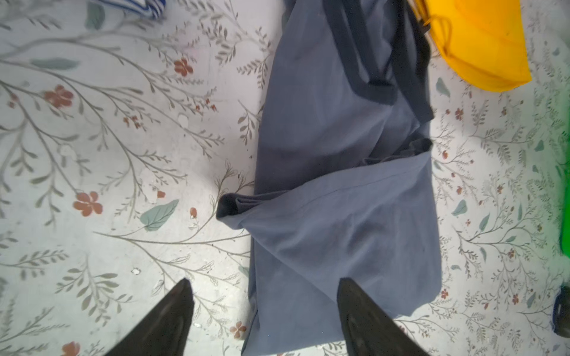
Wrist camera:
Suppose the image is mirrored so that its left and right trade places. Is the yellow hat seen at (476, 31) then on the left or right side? Left
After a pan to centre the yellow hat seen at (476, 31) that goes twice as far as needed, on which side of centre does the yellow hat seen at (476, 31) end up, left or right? Left
